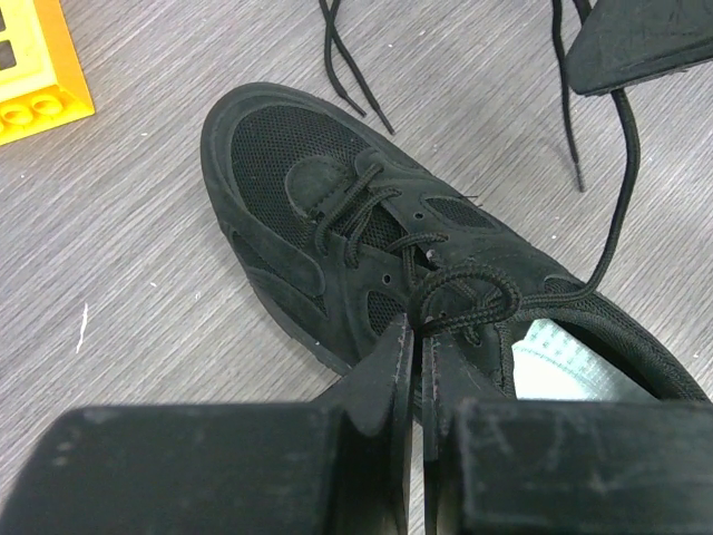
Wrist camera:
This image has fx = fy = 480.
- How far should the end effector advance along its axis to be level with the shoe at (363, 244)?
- 4.9 centimeters
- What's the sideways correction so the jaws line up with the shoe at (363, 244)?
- left by 2.1 centimeters
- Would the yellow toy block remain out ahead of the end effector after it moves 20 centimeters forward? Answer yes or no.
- no
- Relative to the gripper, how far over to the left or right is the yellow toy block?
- left by 20.3 centimeters
